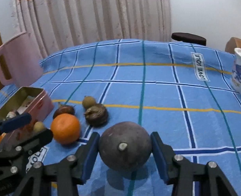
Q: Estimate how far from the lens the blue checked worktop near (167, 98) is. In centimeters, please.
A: The blue checked worktop near (167, 98) sits about 21.1cm away.
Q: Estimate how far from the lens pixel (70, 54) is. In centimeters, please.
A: Pixel (70, 54) sits about 40.2cm away.
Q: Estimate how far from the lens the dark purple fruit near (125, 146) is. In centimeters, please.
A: The dark purple fruit near (125, 146) sits about 8.5cm away.
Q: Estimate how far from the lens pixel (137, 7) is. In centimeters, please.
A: Pixel (137, 7) sits about 132.0cm away.
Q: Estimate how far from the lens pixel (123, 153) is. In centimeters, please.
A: Pixel (123, 153) sits about 8.5cm away.
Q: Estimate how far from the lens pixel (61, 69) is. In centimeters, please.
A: Pixel (61, 69) sits about 39.9cm away.
